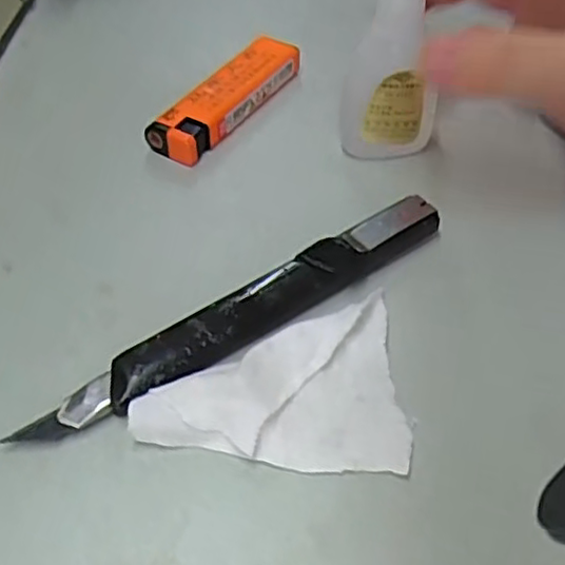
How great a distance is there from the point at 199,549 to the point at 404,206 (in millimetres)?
127

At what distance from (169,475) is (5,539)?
42mm

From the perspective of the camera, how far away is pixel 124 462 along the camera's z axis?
0.183 m

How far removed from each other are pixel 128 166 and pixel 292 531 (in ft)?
0.516

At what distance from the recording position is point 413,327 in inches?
8.47

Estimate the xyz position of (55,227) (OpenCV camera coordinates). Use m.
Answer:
(-0.080, -0.020, 0.244)

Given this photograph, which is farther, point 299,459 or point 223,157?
point 223,157

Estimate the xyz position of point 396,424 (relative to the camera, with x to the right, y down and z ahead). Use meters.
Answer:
(0.031, 0.038, 0.190)

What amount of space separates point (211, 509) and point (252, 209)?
4.53 inches

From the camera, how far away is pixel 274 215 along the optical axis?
9.91 inches

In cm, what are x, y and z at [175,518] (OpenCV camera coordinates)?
(-2.7, 5.9, 17.3)

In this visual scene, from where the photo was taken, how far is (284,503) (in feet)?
0.579

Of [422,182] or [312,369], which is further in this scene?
[422,182]

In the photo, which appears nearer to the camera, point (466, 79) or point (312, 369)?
point (312, 369)

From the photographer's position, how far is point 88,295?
22.4 centimetres

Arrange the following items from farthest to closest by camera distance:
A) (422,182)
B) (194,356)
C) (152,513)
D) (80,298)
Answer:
(422,182) > (80,298) > (194,356) > (152,513)

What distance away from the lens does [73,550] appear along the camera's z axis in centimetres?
16.8

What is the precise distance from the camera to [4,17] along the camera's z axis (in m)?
0.320

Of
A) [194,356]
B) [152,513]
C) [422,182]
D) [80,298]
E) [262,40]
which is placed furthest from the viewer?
[262,40]

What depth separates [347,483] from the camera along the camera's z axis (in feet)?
0.590

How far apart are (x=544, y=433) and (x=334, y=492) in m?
0.059

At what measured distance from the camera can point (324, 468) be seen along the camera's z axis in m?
0.182

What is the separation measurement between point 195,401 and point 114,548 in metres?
0.041
